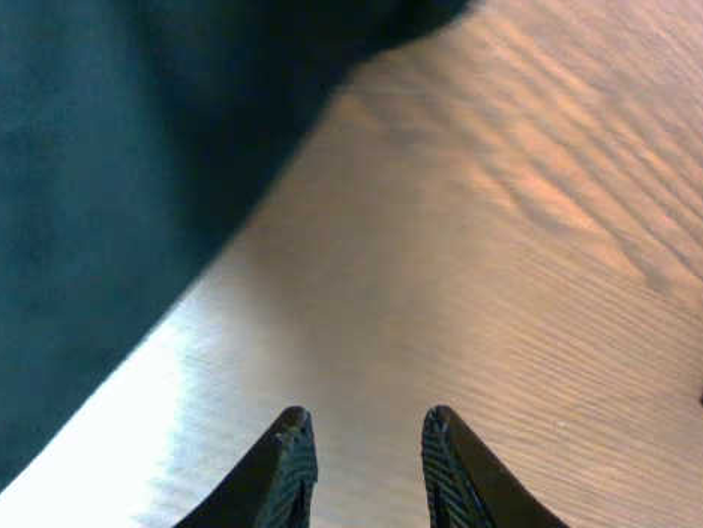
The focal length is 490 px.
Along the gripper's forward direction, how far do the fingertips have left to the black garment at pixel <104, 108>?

The axial distance from the jaws to the black garment at pixel <104, 108> is 3.2 in.

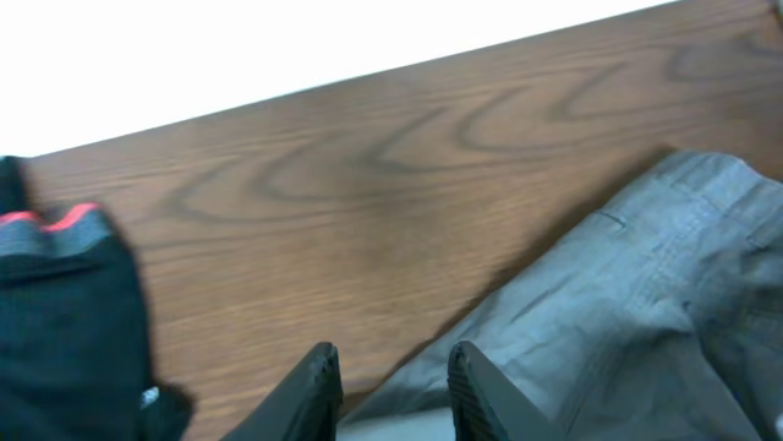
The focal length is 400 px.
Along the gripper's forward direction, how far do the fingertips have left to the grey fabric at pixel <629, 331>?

The axial distance from the jaws to the grey fabric at pixel <629, 331> is 6.3 in.

